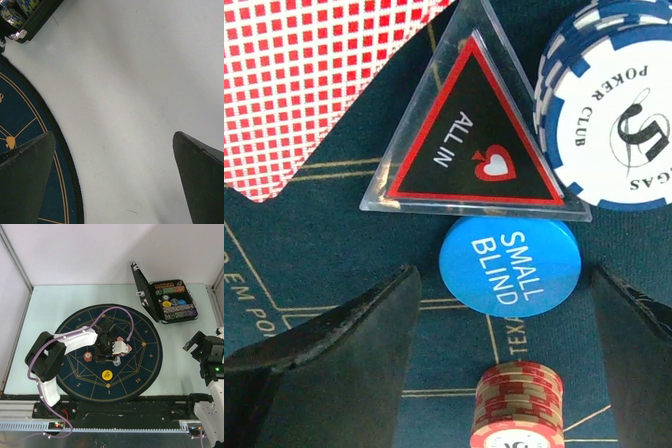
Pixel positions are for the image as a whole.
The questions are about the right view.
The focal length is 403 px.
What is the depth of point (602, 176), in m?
0.09
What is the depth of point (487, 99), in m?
0.10
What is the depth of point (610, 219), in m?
0.14
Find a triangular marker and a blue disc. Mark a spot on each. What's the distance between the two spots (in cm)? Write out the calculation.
Triangular marker: pixel (468, 140), depth ≈ 11.0 cm
Blue disc: pixel (511, 266), depth ≈ 14.1 cm
Offset in the image plane ≈ 3.9 cm
Depth offset = 14.1 − 11.0 = 3.1 cm
Distance = √(offset in the image plane² + depth offset²) = √(3.9² + 3.1²) = 5.0 cm
